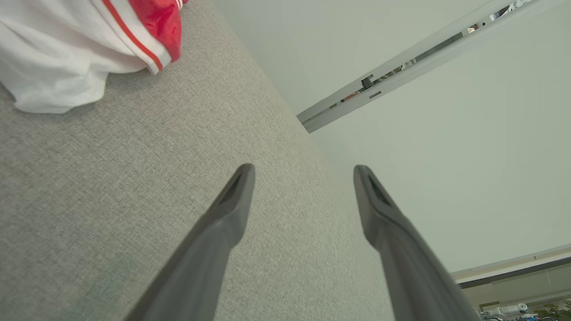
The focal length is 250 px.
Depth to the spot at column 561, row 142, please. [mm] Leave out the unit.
675
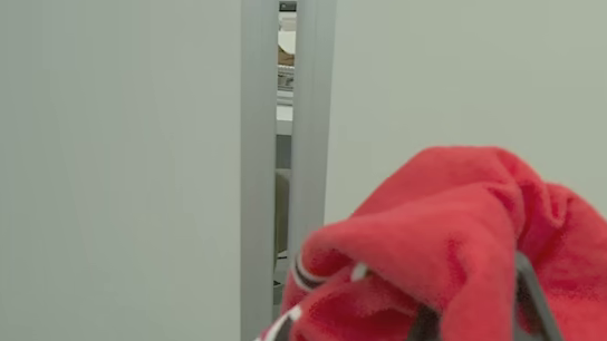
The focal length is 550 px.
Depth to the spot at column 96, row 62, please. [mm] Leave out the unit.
554
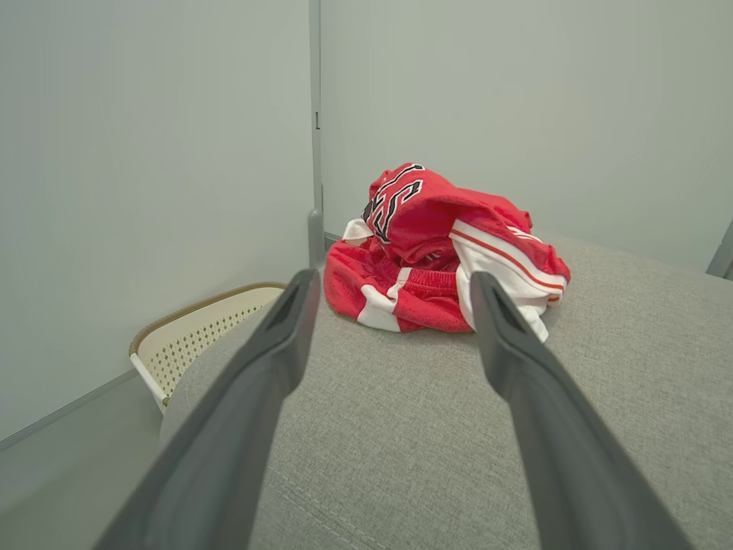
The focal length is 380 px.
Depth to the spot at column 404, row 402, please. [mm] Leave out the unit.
267
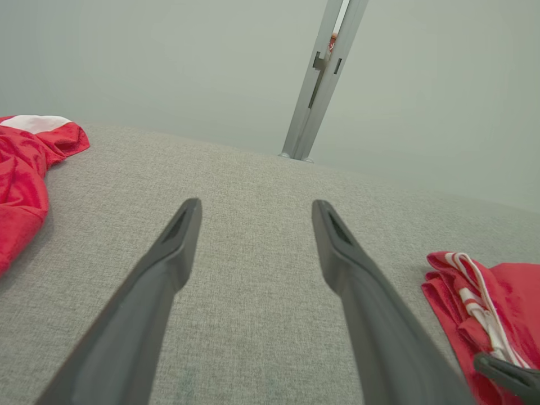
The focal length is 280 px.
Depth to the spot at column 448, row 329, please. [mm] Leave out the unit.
227
